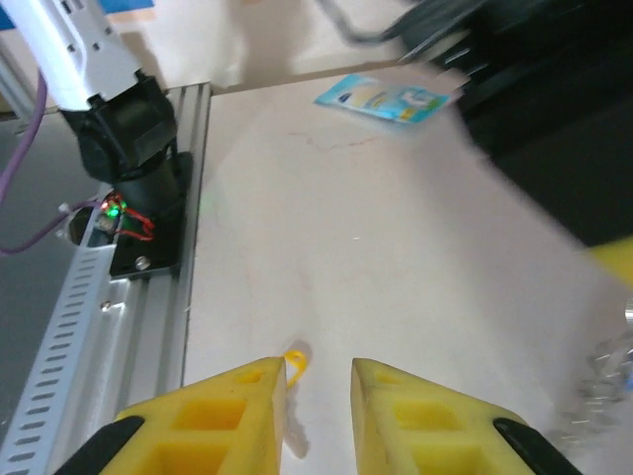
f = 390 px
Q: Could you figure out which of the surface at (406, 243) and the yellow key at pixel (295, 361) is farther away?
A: the surface at (406, 243)
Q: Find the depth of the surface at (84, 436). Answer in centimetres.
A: 28.2 centimetres
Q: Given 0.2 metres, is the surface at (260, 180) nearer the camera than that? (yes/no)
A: no
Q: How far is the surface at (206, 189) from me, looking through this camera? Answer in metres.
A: 0.466 metres
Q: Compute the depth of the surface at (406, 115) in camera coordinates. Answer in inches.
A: 19.8 inches
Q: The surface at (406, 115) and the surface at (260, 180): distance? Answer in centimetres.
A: 20.9 centimetres
